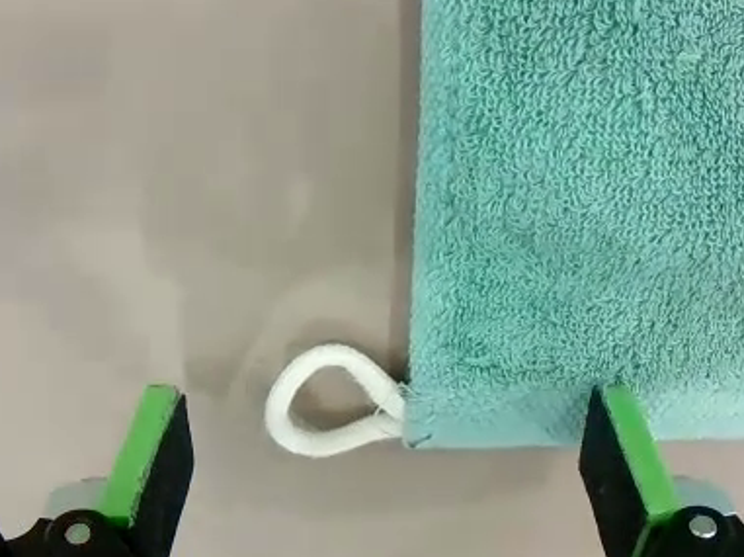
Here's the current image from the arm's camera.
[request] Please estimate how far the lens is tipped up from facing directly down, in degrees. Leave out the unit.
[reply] 28
